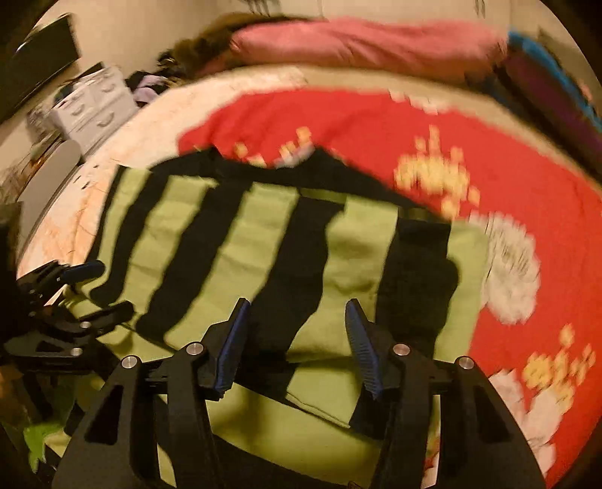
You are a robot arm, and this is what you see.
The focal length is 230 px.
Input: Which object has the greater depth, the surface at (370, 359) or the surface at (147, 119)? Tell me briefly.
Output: I'd go with the surface at (147, 119).
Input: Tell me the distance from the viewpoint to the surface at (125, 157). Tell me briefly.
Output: Roughly 14.5 inches.
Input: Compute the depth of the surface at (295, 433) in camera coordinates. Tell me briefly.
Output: 4.0 inches from the camera.
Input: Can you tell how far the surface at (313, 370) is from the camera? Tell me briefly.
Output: 4.8 inches.
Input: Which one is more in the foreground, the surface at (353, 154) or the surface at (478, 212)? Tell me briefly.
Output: The surface at (478, 212) is nearer the lens.
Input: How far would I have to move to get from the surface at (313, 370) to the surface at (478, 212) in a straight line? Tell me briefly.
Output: roughly 8.1 inches
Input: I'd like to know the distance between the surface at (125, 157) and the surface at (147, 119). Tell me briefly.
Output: 9.3 inches or so.
